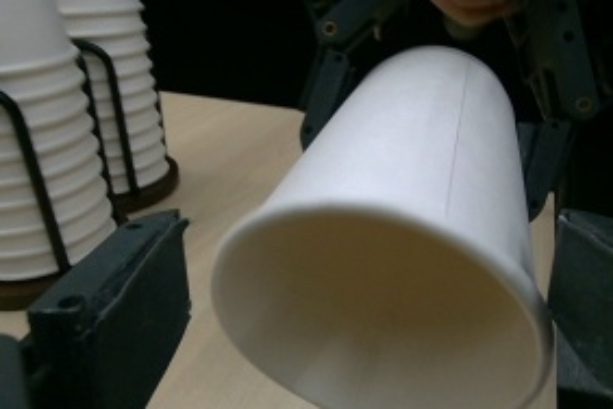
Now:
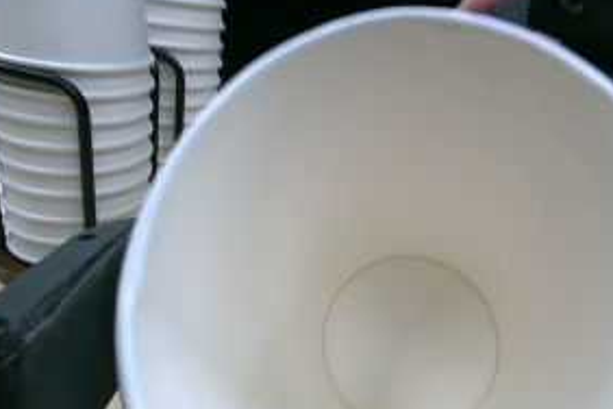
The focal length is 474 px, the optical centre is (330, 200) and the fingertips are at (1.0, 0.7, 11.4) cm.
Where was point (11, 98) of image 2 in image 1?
out of view
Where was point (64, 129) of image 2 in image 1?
[0, 137]
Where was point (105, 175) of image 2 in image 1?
[54, 177]
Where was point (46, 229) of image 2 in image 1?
[9, 243]
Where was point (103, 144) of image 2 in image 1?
[44, 146]
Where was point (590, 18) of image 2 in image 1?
out of view
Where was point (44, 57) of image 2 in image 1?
out of view
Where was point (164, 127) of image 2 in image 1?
[104, 120]
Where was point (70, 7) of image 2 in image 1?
out of view
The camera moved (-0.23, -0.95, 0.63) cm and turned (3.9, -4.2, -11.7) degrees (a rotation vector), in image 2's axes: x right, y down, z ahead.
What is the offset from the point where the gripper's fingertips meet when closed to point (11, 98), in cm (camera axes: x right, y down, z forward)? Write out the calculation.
Match in image 1: out of view, so can't triangulate
Depth ≈ 23.8 cm
Right of the camera ≈ -16.2 cm
Down from the camera ≈ -5.2 cm
From the fingertips = (right, down, depth) - fingertips = (-16.2, -5.2, 23.8) - (1.0, 0.7, 11.4) = (-17.2, -5.9, 12.4) cm
Between the fingers? no
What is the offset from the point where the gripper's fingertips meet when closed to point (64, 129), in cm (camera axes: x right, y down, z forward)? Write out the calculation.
Match in image 1: (0, 137)
Lens distortion: small
With the camera's turn undone = (0, 137) rotated by (-3.9, 4.2, 11.7) degrees = (67, 113)
Parallax in y = 113 - 129 = -16 px
Pixels from centre = 113 - 200 = -87 px
Depth = (focal length * move down - pixels from centre * move ahead) / parallax = (474 * (-0.95) - (-87) * 0.63) / (-16) = (-450.3 - (-54.81)) / (-16) = -395.49 / (-16) = 24.7 cm
Right of the camera = (x - centre x) * depth / focal length = (64 - 330) * 24.7 / 474 = -13.9 cm
Down from the camera = (y - centre y) * depth / focal length = (129 - 200) * 24.7 / 474 = -3.7 cm
From the fingertips = (right, down, depth) - fingertips = (-13.9, -3.7, 24.7) - (1.0, 0.7, 11.4) = (-14.9, -4.4, 13.3) cm
Between the fingers? no
